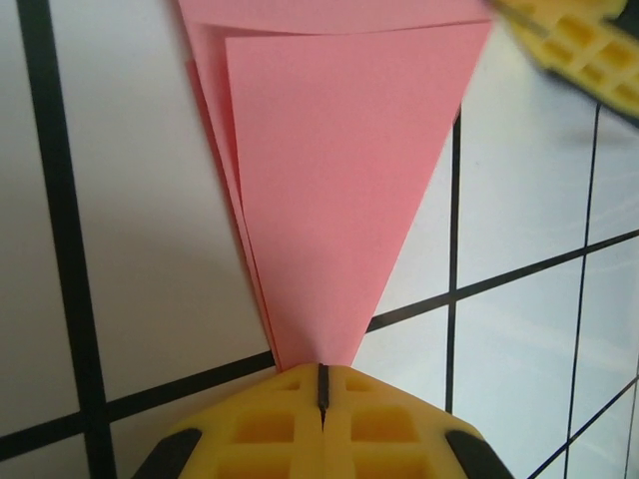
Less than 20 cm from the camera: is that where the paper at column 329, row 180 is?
yes
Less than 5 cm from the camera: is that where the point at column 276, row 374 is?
no
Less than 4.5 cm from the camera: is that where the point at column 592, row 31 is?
no
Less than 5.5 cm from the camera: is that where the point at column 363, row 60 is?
no
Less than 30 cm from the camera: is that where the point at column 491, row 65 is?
yes
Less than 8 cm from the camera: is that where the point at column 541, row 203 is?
no
